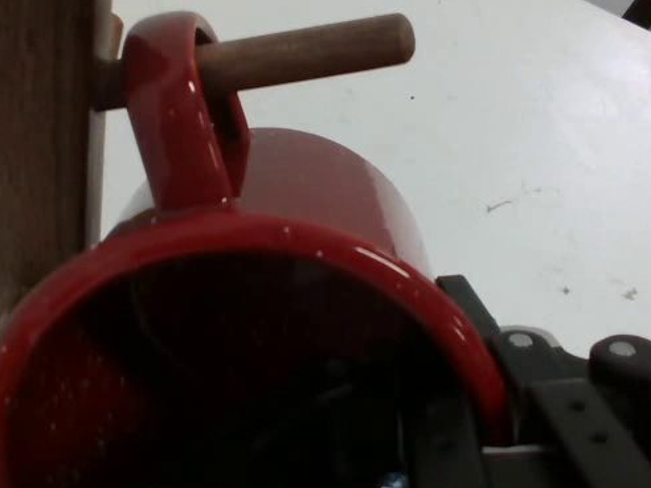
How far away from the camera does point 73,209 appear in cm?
17.3

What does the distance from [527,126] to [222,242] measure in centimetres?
49.1

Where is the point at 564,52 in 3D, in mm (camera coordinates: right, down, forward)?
(189, -152, 638)

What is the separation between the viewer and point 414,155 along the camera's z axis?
53.3cm

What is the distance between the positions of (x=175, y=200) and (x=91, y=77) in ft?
0.103

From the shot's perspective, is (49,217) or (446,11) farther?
(446,11)

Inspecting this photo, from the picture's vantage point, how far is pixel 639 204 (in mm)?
570

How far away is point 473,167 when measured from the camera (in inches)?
21.38

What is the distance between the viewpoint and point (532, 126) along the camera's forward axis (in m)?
0.581

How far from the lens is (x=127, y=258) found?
0.126 metres

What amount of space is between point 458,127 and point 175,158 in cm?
44.6

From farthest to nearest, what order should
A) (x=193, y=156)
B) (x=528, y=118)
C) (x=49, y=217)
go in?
(x=528, y=118) → (x=49, y=217) → (x=193, y=156)

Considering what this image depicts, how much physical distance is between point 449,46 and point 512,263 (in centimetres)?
18.8

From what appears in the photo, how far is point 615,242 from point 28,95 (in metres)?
0.469

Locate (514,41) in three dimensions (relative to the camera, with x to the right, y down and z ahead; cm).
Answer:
(14.7, -15.8, 62.7)

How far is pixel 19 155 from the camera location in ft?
0.523

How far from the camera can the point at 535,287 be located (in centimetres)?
50.4

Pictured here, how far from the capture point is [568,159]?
574mm

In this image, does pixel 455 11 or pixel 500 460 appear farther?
pixel 455 11

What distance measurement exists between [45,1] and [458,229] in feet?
1.316

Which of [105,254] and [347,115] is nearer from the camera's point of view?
[105,254]

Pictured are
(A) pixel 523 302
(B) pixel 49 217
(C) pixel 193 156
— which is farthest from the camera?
(A) pixel 523 302

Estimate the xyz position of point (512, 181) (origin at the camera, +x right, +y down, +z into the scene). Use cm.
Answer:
(12.7, -4.2, 54.6)
